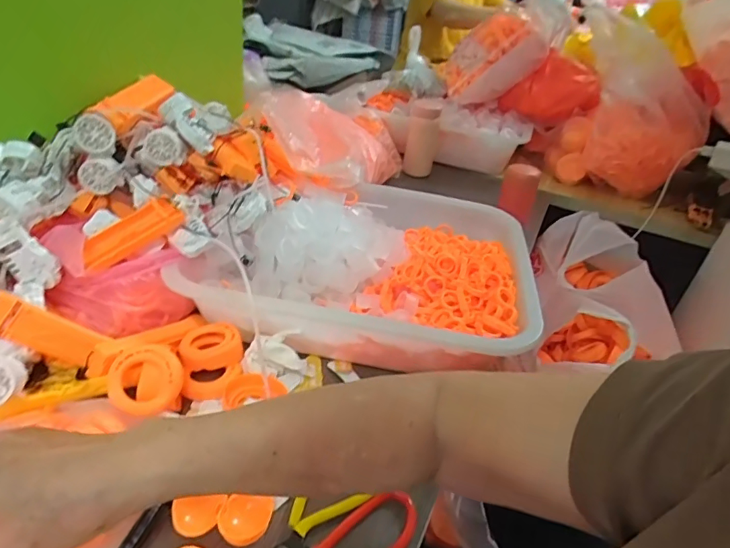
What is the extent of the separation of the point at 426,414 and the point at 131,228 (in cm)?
33.7

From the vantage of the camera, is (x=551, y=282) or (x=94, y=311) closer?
(x=94, y=311)

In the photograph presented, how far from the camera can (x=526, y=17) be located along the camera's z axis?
903 mm

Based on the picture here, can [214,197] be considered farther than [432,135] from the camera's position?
No

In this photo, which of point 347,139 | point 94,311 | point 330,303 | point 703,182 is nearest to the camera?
point 94,311

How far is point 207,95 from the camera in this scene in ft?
2.520

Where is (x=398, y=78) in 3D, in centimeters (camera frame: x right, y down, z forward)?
(6.9, -40.4, 100.4)

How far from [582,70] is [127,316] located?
2.940ft

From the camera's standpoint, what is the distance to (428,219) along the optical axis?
0.650 metres

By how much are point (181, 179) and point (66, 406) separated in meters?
0.251

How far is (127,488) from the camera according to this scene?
246 millimetres

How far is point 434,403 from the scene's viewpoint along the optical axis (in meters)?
0.311

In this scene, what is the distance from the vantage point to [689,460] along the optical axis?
0.191 m

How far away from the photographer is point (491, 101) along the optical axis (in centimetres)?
96.3

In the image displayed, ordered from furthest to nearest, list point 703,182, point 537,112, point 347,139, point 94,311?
1. point 537,112
2. point 703,182
3. point 347,139
4. point 94,311

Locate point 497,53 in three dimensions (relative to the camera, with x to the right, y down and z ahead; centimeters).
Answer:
(24.8, -41.2, 91.0)

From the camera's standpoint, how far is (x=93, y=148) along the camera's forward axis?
0.477 metres

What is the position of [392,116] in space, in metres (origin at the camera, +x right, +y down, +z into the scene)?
(0.053, -0.306, 0.946)

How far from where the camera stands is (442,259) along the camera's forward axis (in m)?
0.543

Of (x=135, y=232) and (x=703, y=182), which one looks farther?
(x=703, y=182)

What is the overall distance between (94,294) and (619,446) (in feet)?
1.448

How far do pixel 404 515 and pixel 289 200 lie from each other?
0.348 metres

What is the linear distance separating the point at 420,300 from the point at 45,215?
1.251 ft
